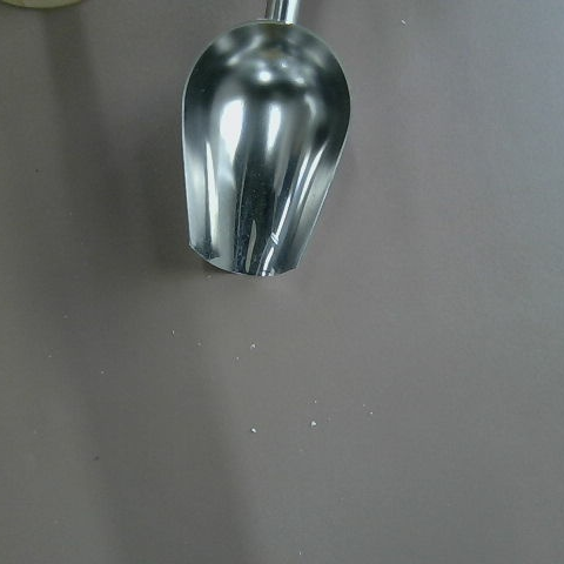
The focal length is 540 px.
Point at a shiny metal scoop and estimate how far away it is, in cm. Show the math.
Position in the image: (267, 96)
Endpoints: (183, 138), (344, 138)
Size in pixels = 344 − 183 = 161 px
True size ≈ 9.4 cm
Depth = focal length × true size ÷ size in pixels = 540 × 9.4 ÷ 161 = 31.5 cm
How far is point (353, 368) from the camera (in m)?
0.354
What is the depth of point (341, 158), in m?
0.350
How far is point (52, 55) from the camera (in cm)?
35.2
